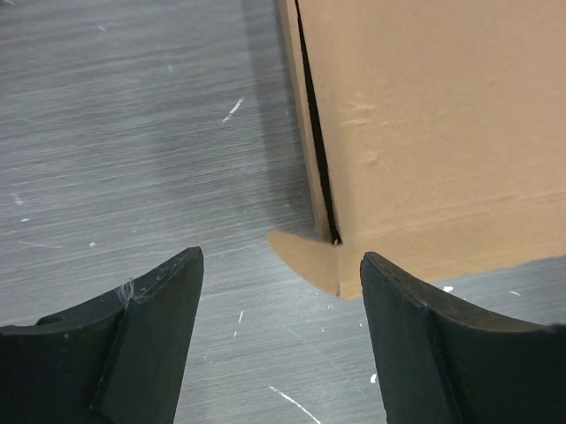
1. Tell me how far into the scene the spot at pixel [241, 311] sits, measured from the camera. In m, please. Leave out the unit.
0.30
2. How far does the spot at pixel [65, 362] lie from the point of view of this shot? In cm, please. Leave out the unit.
6
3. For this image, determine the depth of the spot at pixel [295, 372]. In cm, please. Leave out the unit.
31
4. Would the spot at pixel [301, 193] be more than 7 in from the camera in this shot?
yep
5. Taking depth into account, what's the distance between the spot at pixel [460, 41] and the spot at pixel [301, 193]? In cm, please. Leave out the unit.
15
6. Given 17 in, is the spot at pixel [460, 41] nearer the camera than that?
yep
